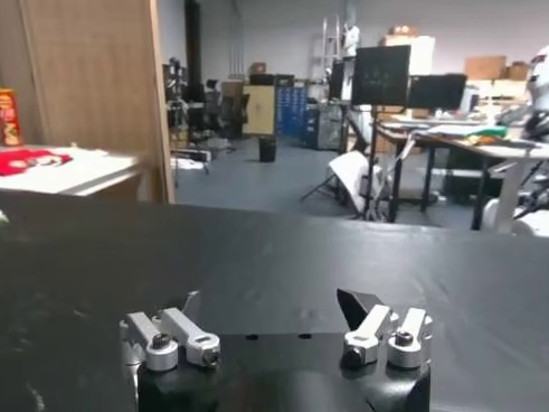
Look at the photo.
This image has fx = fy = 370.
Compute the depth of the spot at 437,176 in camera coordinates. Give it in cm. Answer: It's about 411.6 centimeters away.
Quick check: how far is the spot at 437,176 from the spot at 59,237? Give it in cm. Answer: ~416.9 centimeters
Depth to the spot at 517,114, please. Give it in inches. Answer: 109.3 inches from the camera.
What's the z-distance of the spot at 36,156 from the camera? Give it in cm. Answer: About 101.6 centimeters from the camera.
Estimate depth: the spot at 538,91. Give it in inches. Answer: Depth: 93.6 inches.
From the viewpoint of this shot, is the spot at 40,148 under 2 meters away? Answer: yes
